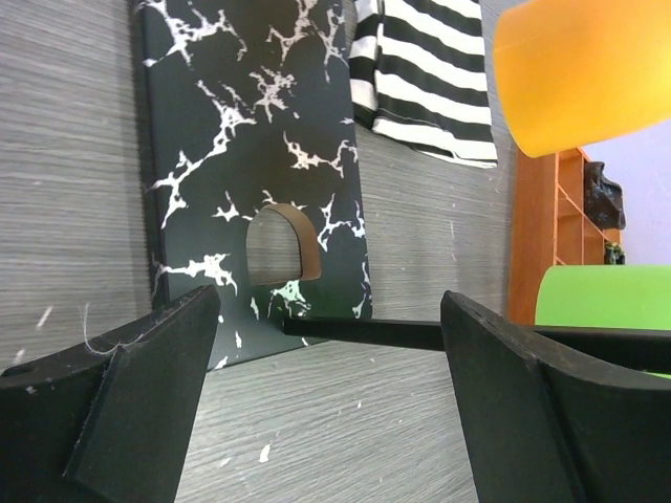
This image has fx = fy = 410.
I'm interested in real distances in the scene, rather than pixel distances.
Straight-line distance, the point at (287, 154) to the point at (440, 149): 18 centimeters.
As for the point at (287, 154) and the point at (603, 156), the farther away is the point at (603, 156).
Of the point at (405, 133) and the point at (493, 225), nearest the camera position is the point at (405, 133).
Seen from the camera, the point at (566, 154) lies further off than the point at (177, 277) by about 34 centimeters.
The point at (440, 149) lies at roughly 37 centimeters from the camera.
